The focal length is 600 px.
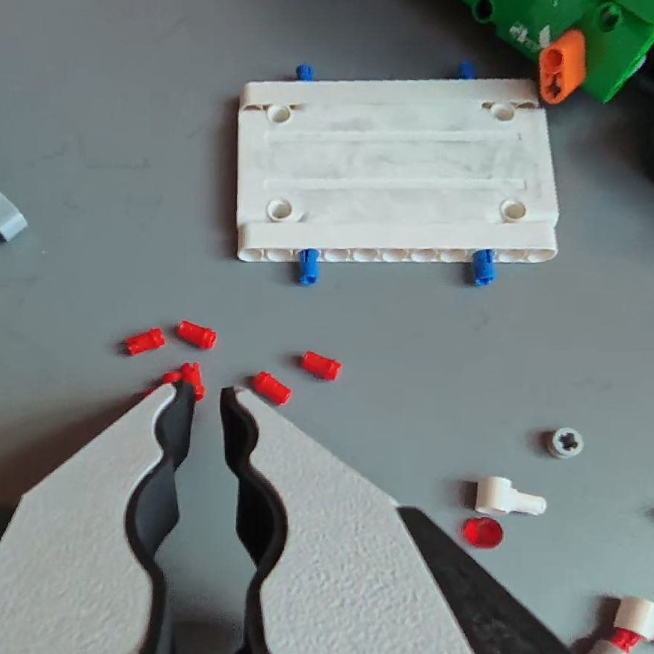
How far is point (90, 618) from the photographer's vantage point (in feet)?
0.215

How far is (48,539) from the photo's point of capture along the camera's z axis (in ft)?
0.255

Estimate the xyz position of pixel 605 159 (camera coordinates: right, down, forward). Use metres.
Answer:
(0.077, -0.044, 0.212)

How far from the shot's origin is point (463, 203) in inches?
7.45

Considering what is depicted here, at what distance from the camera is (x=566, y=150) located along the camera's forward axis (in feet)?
0.693

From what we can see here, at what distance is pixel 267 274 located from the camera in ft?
0.588

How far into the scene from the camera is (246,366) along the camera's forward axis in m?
0.165

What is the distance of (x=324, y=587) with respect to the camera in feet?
0.251

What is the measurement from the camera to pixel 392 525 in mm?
91

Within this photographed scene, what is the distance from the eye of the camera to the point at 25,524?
8.0 cm

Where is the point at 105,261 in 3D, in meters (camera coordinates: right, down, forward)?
(-0.066, -0.018, 0.173)
